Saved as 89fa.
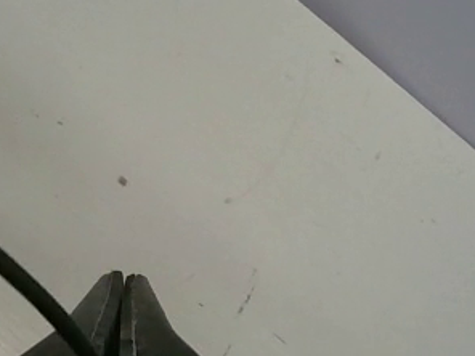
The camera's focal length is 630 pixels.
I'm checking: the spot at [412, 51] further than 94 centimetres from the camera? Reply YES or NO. NO.
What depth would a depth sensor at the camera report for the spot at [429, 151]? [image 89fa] Approx. 51.3 centimetres.
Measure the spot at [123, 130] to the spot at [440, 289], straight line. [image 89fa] Approx. 25.5 centimetres.
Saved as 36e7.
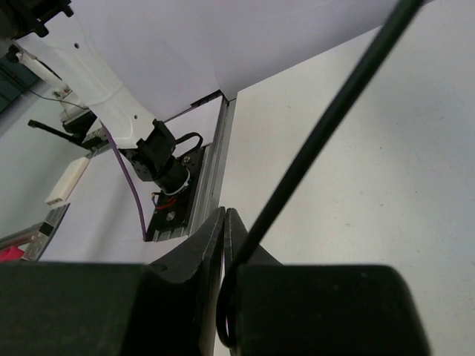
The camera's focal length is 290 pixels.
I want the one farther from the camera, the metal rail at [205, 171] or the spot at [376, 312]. The metal rail at [205, 171].
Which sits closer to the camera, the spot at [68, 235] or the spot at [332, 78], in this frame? The spot at [332, 78].
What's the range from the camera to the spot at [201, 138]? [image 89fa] Approx. 43.9 centimetres.
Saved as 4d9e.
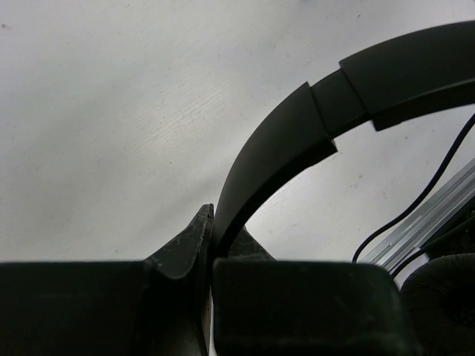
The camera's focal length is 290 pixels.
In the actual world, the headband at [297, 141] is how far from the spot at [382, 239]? Approx. 46.8 centimetres.
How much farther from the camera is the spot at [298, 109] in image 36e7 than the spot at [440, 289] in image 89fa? 7.9 centimetres.
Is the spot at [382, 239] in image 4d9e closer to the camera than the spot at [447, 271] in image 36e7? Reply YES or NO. NO.
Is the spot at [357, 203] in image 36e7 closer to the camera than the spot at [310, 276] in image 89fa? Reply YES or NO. YES.
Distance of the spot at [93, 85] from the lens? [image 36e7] Approx. 39.9 centimetres.
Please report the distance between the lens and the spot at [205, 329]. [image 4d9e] Approx. 9.4 centimetres.
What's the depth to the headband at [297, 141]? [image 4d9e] Approx. 6.7 centimetres.
